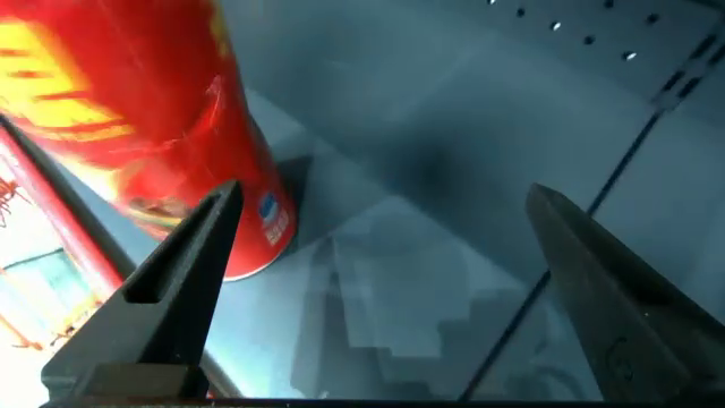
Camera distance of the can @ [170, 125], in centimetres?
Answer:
11.4 centimetres
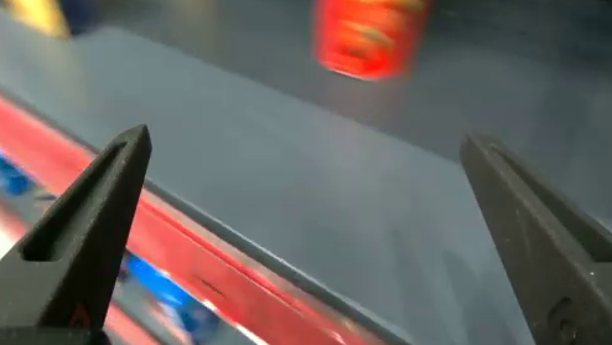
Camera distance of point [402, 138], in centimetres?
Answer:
31.0 centimetres
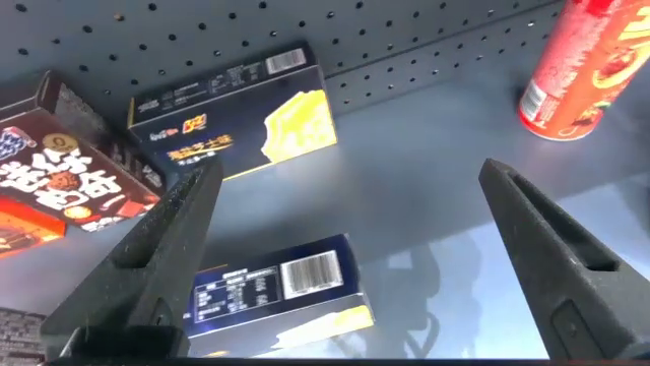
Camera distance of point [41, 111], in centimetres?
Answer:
22.3 centimetres
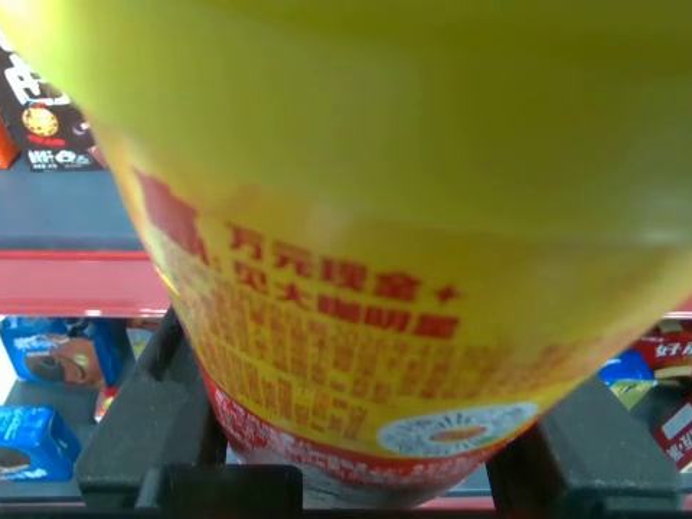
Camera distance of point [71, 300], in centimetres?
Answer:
27.1 centimetres
